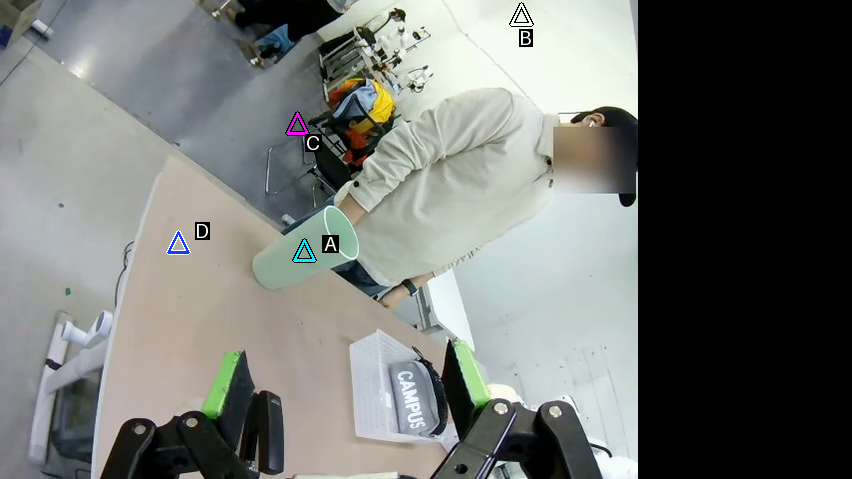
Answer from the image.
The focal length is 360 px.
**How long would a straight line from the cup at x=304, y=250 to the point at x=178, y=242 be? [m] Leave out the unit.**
0.182

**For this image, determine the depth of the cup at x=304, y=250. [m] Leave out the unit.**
0.525

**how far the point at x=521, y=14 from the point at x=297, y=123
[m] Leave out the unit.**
3.925

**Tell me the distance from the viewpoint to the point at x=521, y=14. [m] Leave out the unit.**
3.922

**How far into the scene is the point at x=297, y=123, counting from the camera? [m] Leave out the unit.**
3.294

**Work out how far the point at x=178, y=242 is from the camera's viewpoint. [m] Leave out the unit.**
0.475

